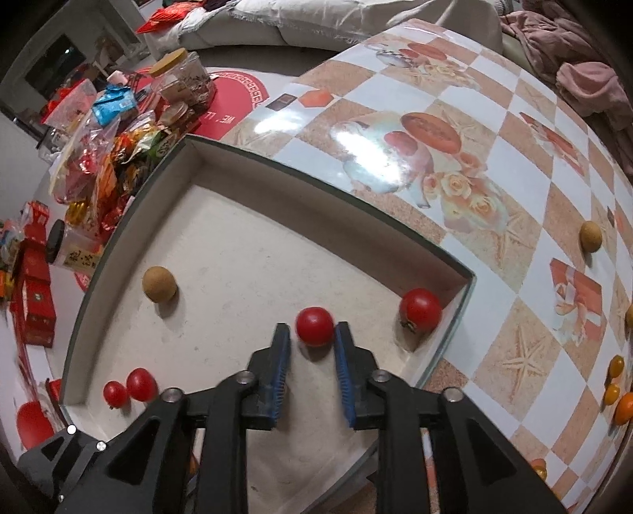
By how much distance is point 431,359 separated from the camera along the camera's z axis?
0.09 m

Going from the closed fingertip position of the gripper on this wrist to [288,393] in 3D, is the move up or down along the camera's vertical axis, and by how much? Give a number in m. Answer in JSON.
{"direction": "down", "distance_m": 0.033}

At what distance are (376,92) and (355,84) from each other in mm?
25

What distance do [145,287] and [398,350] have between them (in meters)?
0.16

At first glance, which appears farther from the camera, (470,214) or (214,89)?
(214,89)

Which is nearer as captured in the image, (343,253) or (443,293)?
(443,293)

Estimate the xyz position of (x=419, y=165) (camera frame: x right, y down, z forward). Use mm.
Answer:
(76, -73, 147)

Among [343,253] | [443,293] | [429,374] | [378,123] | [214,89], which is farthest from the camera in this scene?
[214,89]

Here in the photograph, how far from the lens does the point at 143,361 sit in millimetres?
140

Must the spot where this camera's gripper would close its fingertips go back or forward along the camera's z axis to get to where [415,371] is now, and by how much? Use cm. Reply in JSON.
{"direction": "back", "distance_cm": 3.0}

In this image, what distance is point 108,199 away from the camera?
350 millimetres

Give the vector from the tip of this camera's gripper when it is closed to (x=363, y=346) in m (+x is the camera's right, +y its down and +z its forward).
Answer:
(0.028, 0.005, -0.004)

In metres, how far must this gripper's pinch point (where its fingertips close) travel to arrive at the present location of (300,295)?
0.02

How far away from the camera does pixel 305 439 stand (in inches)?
4.55

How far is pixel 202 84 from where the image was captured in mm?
454

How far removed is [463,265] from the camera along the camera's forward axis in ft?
0.31

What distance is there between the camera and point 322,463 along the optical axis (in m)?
0.11

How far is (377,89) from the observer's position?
17.2 centimetres

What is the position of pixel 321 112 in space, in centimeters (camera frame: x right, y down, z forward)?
(0.9, -13.2, 17.3)

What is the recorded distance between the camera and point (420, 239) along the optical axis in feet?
0.34

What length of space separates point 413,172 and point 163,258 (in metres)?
0.19

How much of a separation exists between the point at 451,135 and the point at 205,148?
190 mm

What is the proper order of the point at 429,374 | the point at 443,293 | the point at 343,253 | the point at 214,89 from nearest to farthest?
the point at 429,374
the point at 443,293
the point at 343,253
the point at 214,89

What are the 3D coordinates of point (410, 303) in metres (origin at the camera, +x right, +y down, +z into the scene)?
(0.049, 0.016, 0.111)

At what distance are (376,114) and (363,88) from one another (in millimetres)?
42

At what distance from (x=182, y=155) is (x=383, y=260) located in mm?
163
